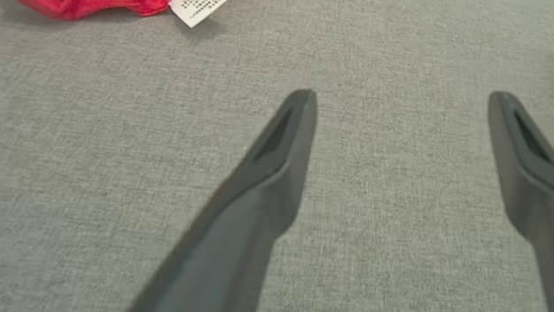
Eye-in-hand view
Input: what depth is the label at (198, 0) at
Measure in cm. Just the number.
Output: 25.4
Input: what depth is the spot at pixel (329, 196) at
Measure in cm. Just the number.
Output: 20.7
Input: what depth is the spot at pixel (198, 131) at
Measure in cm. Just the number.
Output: 22.5
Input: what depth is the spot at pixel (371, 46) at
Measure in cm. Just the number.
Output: 27.1
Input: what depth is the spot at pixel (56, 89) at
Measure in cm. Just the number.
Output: 23.8
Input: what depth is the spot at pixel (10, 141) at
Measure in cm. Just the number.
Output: 22.1
